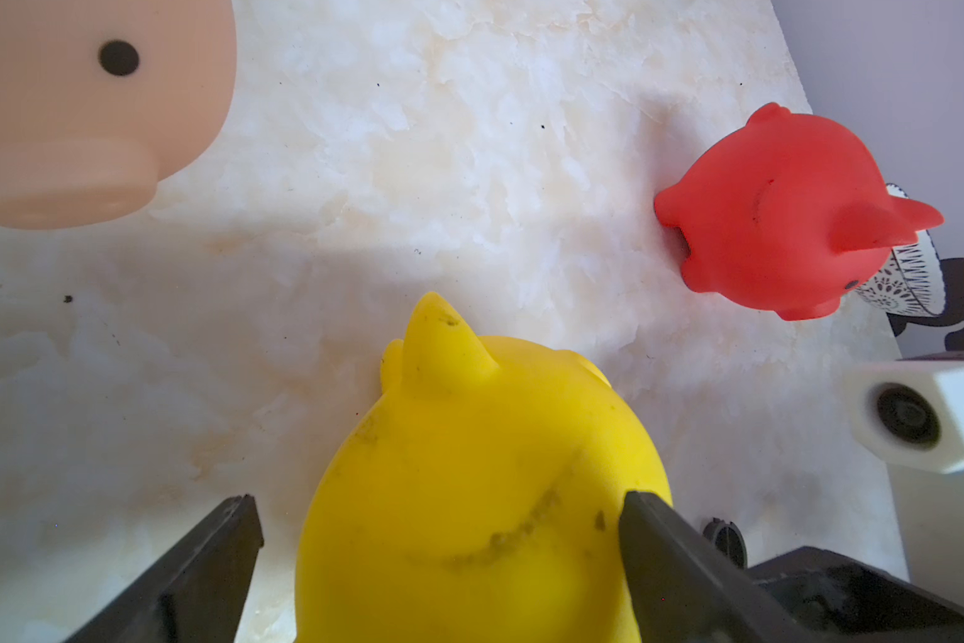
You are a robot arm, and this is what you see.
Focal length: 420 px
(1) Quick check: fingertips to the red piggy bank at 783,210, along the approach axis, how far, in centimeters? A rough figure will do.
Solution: 17
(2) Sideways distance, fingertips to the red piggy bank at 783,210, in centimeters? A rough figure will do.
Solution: right by 20
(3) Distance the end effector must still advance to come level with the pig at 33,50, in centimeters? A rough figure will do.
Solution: 3
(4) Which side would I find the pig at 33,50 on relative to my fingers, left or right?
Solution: left
